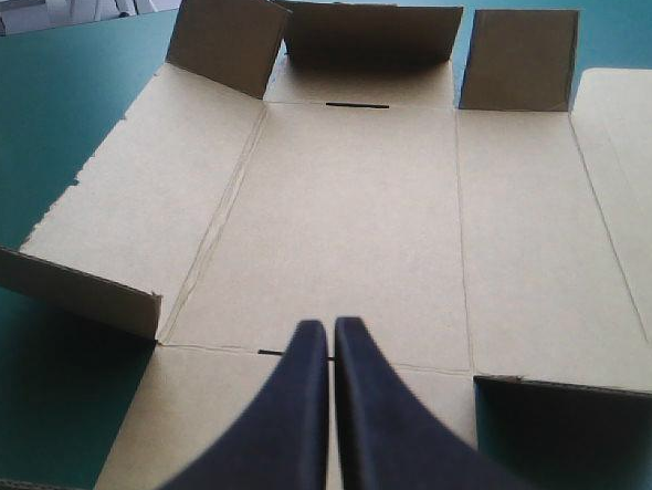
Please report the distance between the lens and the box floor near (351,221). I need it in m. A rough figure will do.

0.37 metres

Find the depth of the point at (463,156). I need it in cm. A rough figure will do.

41 centimetres

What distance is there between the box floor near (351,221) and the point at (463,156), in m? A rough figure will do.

0.11 metres

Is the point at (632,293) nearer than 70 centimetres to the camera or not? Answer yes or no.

yes

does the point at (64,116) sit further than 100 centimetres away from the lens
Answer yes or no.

no

